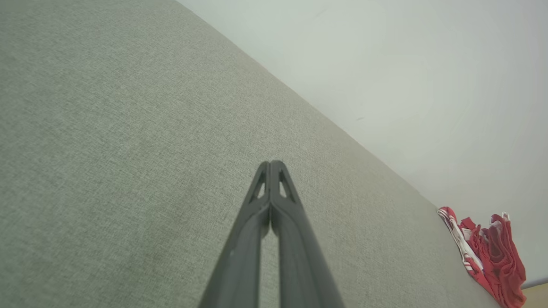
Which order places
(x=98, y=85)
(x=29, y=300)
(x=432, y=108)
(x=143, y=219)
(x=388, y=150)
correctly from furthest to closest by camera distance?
(x=388, y=150), (x=432, y=108), (x=98, y=85), (x=143, y=219), (x=29, y=300)

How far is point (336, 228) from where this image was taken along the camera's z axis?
270 millimetres

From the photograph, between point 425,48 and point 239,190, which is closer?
point 239,190

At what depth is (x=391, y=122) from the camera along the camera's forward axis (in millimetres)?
668

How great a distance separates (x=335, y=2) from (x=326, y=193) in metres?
0.459

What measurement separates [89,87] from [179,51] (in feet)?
0.447

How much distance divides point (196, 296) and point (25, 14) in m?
0.293

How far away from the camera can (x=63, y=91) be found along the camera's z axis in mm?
172

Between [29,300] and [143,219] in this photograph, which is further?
[143,219]

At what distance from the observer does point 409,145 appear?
70.2cm

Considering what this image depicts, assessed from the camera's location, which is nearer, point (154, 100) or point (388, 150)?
point (154, 100)

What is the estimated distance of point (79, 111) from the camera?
171 mm

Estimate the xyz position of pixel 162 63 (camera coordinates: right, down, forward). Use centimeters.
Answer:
(-12.9, -10.4, 26.2)

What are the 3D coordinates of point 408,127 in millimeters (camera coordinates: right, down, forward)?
(390, -76, 671)

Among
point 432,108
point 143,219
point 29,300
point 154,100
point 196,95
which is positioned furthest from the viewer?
point 432,108

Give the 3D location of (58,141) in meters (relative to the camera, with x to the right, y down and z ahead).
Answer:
(-0.150, -0.009, 0.150)

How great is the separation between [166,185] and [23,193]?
0.277ft

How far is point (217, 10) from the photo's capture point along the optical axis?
1.833 feet

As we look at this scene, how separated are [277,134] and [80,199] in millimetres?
221

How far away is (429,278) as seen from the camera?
331 millimetres

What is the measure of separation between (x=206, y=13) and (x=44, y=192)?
22.43 inches

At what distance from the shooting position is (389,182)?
46.5cm

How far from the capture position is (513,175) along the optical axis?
0.716m
